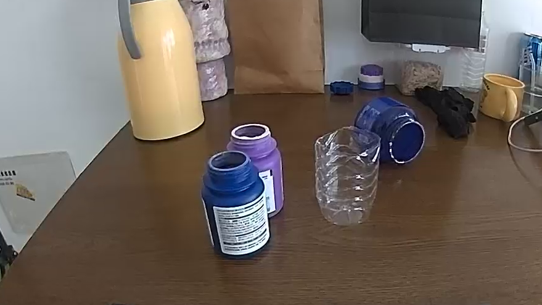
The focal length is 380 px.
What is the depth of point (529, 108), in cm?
72.5
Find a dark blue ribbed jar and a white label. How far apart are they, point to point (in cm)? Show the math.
Dark blue ribbed jar: pixel (232, 192), depth ~ 34.5 cm
White label: pixel (242, 226), depth ~ 35.9 cm
Gap in the image plane ~ 3.2 cm
Depth gap = 35.9 - 34.5 = 1.4 cm
Distance = sqrt(gap in the image plane**2 + depth gap**2) = sqrt(3.2**2 + 1.4**2) = 3.5 cm
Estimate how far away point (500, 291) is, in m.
0.327
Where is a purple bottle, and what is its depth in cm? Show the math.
Location: (253, 139)
Edges: (240, 125), (282, 194)
Size in pixels = sqrt((282 - 240)**2 + (194 - 125)**2) = 81 px
Real size ~ 9.1 cm
Depth = focal length * real size / size in pixels = 380 * 9.1 / 81 = 42.7 cm
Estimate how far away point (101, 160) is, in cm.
59.1
